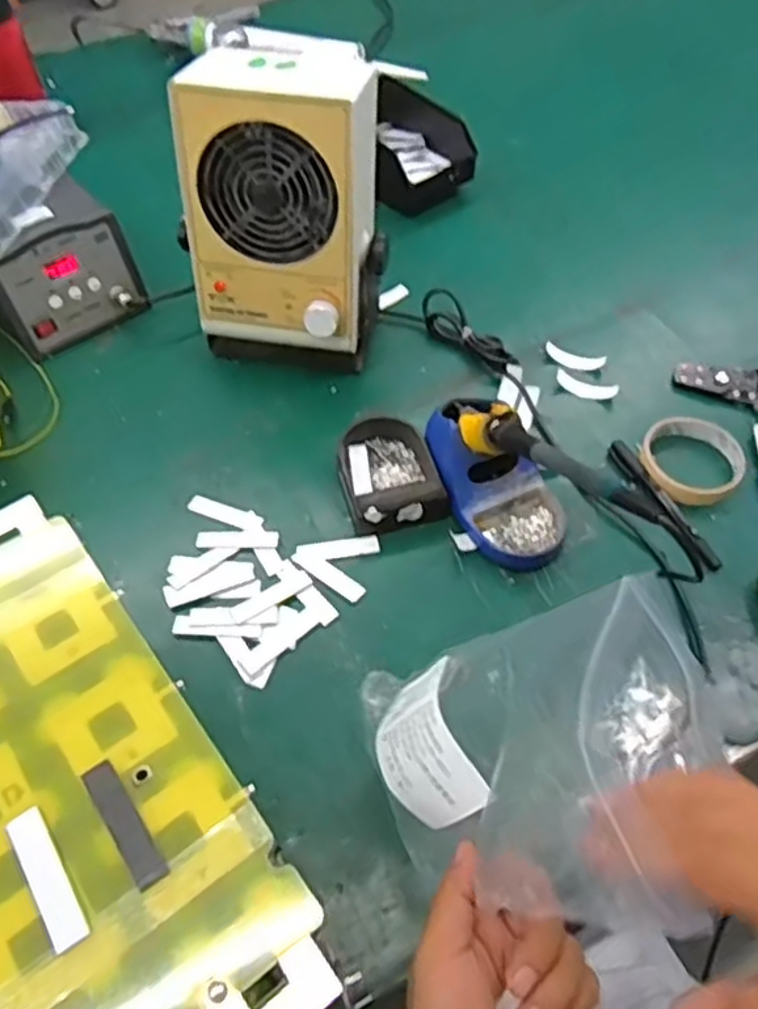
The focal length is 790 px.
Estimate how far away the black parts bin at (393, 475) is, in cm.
65.7
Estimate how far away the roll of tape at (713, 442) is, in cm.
67.6
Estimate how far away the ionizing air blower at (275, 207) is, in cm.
68.1
